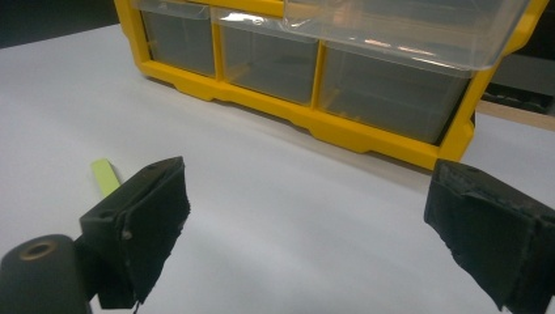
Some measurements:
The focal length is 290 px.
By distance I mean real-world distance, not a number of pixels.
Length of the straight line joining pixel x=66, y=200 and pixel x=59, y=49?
Close to 38.5 cm.
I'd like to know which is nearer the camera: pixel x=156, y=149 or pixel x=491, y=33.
Going with pixel x=491, y=33.
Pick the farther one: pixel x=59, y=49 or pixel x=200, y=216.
Pixel x=59, y=49.
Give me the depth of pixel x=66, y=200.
About 21.5 cm.
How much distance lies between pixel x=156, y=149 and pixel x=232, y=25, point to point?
About 13.9 cm, straight-line.
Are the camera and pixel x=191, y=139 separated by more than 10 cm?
yes
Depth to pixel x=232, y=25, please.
I'd estimate 27.4 cm.
